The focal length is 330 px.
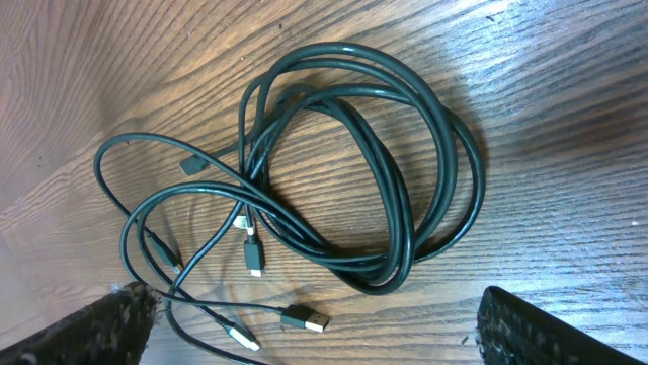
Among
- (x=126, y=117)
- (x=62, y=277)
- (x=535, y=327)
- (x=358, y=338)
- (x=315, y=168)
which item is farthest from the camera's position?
(x=62, y=277)

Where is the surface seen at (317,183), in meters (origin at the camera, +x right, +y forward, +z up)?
(-0.002, 0.187, -0.001)

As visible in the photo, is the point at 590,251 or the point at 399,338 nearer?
the point at 590,251

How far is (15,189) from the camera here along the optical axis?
1.748ft

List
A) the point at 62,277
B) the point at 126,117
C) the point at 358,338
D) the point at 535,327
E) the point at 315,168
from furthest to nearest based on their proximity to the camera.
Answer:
the point at 62,277
the point at 126,117
the point at 358,338
the point at 315,168
the point at 535,327

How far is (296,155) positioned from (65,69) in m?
0.273

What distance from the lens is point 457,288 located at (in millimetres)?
160

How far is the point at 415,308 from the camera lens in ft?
0.581

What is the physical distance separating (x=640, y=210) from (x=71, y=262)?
62.7 cm

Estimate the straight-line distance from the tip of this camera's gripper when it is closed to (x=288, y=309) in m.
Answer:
0.148

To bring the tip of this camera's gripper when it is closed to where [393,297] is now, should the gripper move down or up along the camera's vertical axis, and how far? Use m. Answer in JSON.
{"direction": "down", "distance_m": 0.030}

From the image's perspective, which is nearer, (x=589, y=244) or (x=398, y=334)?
(x=589, y=244)

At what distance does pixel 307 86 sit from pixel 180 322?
30.5 centimetres

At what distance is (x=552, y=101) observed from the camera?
11.7 centimetres

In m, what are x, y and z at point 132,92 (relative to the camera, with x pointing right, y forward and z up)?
(-0.150, 0.259, 0.070)

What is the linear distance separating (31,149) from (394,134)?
0.500 meters

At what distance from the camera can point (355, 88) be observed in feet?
0.433

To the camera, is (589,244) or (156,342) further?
(156,342)

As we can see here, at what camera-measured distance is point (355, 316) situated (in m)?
0.203

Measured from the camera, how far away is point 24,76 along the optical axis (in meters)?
0.366

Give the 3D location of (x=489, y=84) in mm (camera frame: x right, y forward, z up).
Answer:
(65, 126, 37)

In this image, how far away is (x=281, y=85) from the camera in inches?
7.02

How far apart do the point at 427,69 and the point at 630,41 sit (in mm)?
62

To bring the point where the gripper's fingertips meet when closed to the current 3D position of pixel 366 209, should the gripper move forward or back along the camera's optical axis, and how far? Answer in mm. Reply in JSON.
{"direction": "forward", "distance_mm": 80}

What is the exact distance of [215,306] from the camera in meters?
0.278

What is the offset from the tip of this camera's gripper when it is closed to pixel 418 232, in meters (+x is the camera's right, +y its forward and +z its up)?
(0.043, 0.050, 0.012)

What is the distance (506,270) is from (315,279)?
11.2cm
